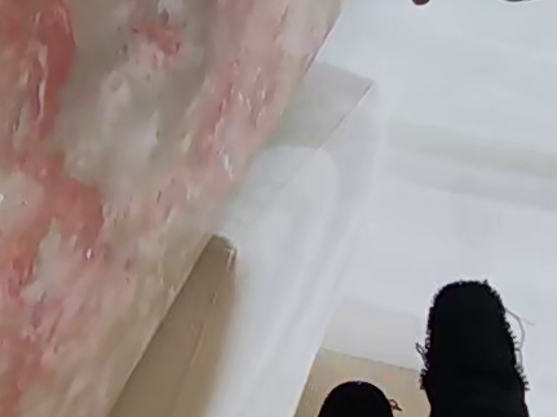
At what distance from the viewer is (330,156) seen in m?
0.708

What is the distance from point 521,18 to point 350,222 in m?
0.374

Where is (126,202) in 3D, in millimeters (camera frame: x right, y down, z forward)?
(-93, -3, 455)

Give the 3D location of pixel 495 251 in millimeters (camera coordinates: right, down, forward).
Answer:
(205, 40, 647)

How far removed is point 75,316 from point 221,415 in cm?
15.3

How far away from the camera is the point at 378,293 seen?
2.027 feet

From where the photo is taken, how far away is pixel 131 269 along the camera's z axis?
19.64 inches

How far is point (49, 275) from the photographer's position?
1.318 ft

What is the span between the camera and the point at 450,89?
768 millimetres

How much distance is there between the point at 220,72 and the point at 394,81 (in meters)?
0.305

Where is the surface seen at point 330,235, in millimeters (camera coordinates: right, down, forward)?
(49, 26, 651)

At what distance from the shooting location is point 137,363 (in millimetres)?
573

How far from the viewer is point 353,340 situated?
1.928 ft

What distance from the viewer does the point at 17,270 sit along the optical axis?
0.371m

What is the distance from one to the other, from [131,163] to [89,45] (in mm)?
99

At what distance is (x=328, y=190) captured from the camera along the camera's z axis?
683mm
